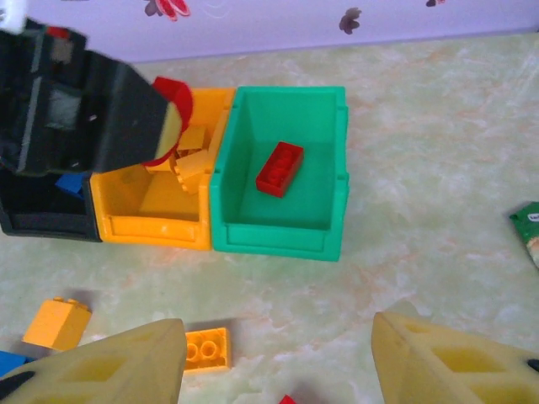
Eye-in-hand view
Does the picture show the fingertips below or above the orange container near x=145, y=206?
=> Below.
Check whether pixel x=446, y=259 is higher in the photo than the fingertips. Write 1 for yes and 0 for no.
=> 1.
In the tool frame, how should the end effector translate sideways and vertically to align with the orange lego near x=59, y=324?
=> Left 19.3 centimeters, down 15.0 centimeters.
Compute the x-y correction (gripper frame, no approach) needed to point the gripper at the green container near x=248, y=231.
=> Left 2.4 centimeters, down 8.2 centimeters.
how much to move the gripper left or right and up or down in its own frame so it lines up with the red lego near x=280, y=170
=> Right 0.7 centimeters, down 5.0 centimeters.
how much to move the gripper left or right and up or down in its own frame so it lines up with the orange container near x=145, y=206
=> Left 15.1 centimeters, down 9.4 centimeters.
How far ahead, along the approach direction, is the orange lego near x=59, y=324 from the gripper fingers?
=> About 15.0 centimeters.
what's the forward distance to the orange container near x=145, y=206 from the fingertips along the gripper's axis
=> About 28.0 centimeters.
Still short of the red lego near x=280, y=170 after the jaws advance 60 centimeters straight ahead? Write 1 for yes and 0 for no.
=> 0
